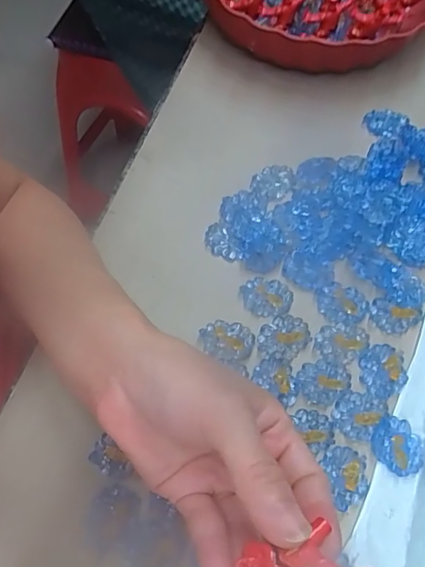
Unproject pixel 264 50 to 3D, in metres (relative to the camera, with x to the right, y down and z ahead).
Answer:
(0.045, -0.211, 0.459)

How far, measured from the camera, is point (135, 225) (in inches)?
24.75

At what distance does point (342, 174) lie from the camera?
384 mm

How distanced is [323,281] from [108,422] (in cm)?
20.8

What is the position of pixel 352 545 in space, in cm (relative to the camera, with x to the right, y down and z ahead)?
(8.5, 16.1, 26.8)

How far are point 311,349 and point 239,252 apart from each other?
0.091 m

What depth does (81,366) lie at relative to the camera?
8.62 inches

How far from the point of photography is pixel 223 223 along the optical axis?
0.372 m

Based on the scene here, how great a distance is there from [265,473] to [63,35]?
0.865 meters

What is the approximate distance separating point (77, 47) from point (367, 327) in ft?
2.445

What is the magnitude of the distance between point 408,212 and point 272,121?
0.516 ft

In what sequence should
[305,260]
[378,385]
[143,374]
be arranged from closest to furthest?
1. [143,374]
2. [378,385]
3. [305,260]

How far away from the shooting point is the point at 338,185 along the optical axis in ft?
1.248

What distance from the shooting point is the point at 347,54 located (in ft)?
1.407

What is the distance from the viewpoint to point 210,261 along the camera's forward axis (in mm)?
629

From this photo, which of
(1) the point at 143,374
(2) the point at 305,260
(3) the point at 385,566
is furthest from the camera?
(2) the point at 305,260

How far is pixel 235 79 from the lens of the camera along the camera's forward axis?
47.4 centimetres

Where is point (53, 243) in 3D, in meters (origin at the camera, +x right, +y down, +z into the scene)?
(-0.104, -0.024, 0.294)

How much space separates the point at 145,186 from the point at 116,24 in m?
0.333

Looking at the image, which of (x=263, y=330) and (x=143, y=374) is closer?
(x=143, y=374)

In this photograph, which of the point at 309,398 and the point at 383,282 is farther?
the point at 383,282

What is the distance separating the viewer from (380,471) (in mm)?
291

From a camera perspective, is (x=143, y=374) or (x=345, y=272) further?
(x=345, y=272)
